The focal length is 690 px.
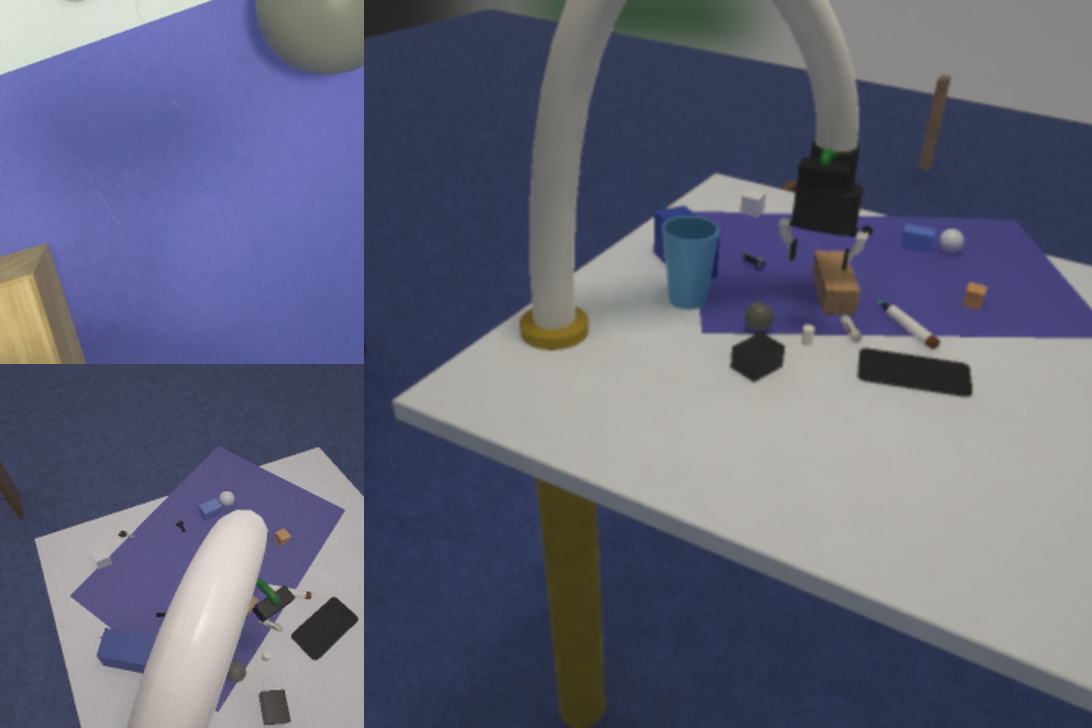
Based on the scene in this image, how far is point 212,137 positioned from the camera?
216mm

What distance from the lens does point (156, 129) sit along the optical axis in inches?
8.41

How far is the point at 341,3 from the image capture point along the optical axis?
175mm

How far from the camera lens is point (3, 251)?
0.701 ft
